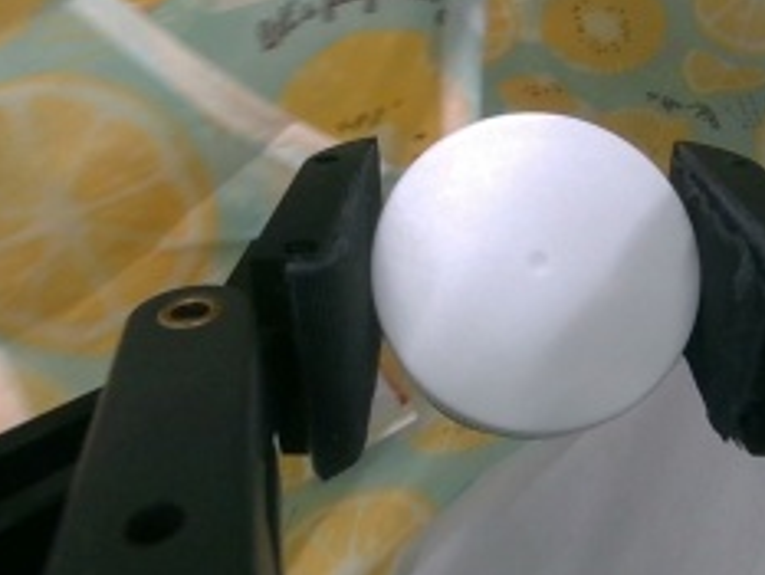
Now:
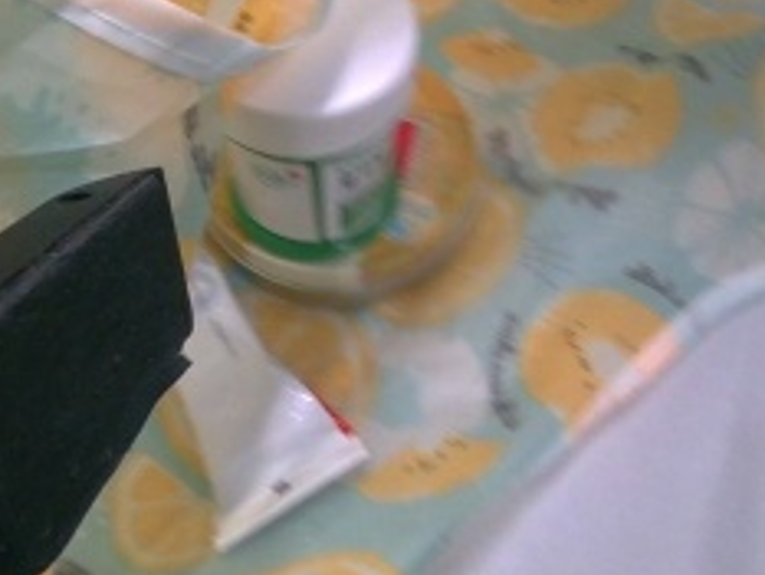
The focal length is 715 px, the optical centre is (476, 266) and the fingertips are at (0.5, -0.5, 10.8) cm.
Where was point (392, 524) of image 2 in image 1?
[432, 471]
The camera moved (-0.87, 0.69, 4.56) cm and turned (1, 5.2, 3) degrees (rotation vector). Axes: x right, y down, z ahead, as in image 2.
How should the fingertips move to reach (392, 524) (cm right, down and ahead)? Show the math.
Same point in image 1: (432, 471)
Lens distortion: small
With the camera's turn undone = (432, 471) rotated by (-1, -5.2, -3) degrees = (377, 490)
Disparity in y = 490 - 524 = -34 px
Pixels from centre = 490 - 266 = 224 px
Depth = (focal length * move down - pixels from centre * move ahead) / disparity = (715 * 0.69 - 224 * 4.56) / (-34) = (493.35 - 1021.44) / (-34) = -528.09 / (-34) = 15.5 cm
Right of the camera = (x - centre x) * depth / focal length = (392 - 476) * 15.5 / 715 = -1.8 cm
Down from the camera = (y - centre y) * depth / focal length = (524 - 266) * 15.5 / 715 = 5.6 cm
Offset = (right, down, depth) - fingertips = (-1.8, 5.6, 15.5) - (0.5, -0.5, 10.8) = (-2.3, 6.1, 4.7) cm
Would the fingertips close on that exact spot? no
